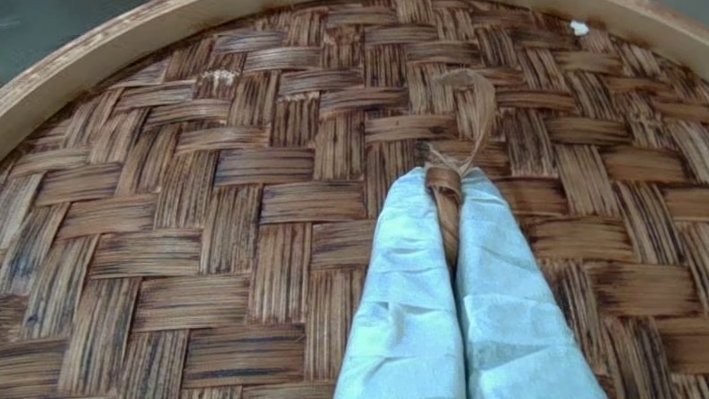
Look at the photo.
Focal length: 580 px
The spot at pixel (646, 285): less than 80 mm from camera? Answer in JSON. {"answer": false}
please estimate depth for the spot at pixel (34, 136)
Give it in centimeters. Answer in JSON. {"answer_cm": 19}
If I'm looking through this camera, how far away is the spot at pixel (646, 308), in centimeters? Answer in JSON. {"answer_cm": 15}
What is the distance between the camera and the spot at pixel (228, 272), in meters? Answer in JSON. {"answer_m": 0.16}
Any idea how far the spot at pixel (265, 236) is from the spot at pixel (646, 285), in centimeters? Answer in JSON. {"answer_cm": 10}
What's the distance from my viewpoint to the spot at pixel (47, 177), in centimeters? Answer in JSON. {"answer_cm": 18}
